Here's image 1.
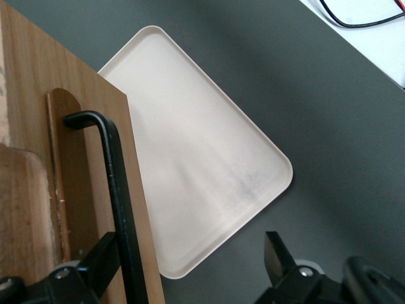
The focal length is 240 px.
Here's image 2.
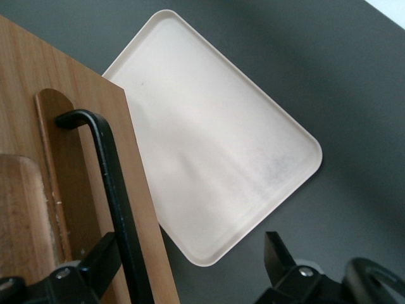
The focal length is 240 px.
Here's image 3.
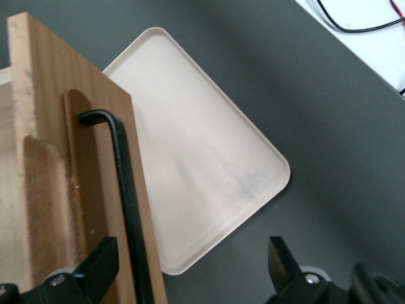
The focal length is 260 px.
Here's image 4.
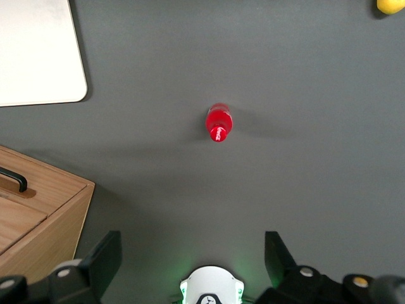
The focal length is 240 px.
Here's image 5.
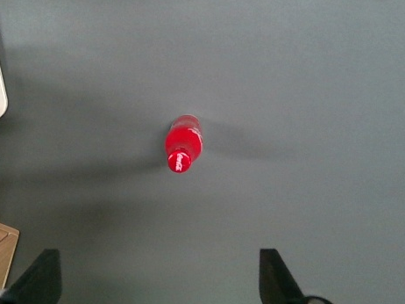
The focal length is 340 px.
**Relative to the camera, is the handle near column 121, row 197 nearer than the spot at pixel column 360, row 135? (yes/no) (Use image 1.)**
yes

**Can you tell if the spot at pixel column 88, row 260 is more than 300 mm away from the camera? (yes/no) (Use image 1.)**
no

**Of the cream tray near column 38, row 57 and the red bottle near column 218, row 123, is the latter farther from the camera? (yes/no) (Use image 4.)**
no

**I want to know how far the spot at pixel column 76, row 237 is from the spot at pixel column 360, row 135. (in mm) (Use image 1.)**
Measured point to point, the spot at pixel column 76, row 237 and the spot at pixel column 360, row 135 are 379 mm apart.

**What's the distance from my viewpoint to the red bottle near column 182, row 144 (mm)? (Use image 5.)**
The depth of the red bottle near column 182, row 144 is 419 mm.

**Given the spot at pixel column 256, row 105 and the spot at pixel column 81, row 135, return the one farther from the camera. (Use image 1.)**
From the camera's viewpoint, the farther of the spot at pixel column 256, row 105 and the spot at pixel column 81, row 135 is the spot at pixel column 256, row 105.

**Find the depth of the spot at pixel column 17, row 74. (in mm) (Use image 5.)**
In camera coordinates, the spot at pixel column 17, row 74 has a depth of 548 mm.

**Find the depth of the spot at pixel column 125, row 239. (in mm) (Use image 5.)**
The camera sees the spot at pixel column 125, row 239 at a depth of 631 mm.

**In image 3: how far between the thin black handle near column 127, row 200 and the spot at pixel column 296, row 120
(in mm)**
A string stretched from the thin black handle near column 127, row 200 to the spot at pixel column 296, row 120 would measure 321 mm.

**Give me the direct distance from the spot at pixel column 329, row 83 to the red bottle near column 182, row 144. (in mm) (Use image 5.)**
The vector from the spot at pixel column 329, row 83 to the red bottle near column 182, row 144 has a length of 287 mm.

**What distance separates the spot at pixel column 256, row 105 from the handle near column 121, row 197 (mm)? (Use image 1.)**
The distance from the spot at pixel column 256, row 105 to the handle near column 121, row 197 is 301 mm.

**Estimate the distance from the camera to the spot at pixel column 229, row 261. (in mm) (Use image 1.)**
From the lens, the spot at pixel column 229, row 261 is about 376 mm away.

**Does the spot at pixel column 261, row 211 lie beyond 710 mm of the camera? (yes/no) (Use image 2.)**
no

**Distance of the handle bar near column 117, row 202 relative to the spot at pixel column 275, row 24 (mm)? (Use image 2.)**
Straight-line distance, the spot at pixel column 275, row 24 to the handle bar near column 117, row 202: 372 mm.

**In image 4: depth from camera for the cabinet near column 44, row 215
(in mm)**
The cabinet near column 44, row 215 lies at roughly 484 mm from the camera.

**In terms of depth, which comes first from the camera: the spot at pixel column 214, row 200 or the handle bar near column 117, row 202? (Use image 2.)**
Comparing the spot at pixel column 214, row 200 and the handle bar near column 117, row 202, the smaller distance from the camera belongs to the handle bar near column 117, row 202.

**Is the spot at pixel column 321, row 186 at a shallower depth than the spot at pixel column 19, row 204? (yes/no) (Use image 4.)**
no

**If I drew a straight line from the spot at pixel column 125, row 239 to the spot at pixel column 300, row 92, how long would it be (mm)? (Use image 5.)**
The spot at pixel column 300, row 92 lies at a distance from the spot at pixel column 125, row 239 of about 407 mm.

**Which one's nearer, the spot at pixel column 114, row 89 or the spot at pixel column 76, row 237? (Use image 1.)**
Of the two, the spot at pixel column 114, row 89 and the spot at pixel column 76, row 237, the one nearest the camera is the spot at pixel column 76, row 237.

